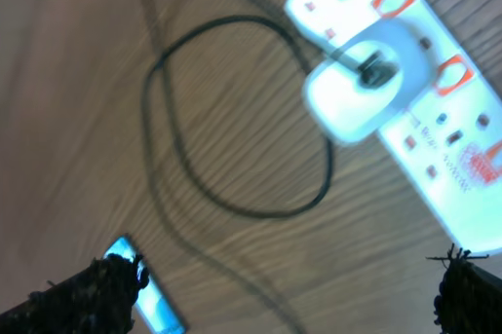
The Euclidean distance from the gripper fingertips to the phone located at [162, 318] is 16.8 inches.
